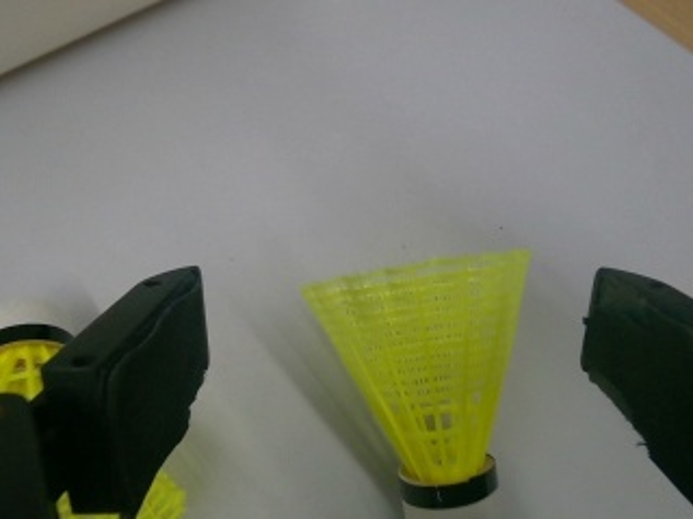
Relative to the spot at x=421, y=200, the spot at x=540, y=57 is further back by 27 millimeters.
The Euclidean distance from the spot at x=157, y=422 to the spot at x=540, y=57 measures 209 millimeters.
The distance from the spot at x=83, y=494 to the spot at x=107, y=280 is 115 millimeters.
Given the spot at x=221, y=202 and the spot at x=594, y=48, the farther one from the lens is the spot at x=594, y=48.
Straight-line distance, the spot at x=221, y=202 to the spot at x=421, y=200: 75 millimeters.
